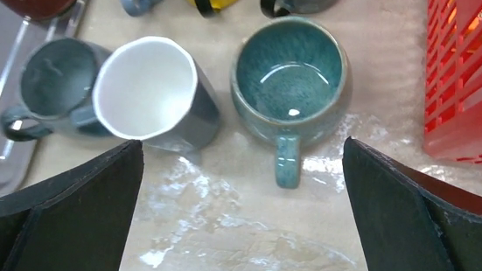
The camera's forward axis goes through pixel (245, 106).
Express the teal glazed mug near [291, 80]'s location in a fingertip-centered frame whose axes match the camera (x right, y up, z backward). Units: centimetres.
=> (4.8, 4.3, -19.6)
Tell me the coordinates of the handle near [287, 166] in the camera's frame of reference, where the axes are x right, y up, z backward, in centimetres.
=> (3.3, -4.7, -26.4)
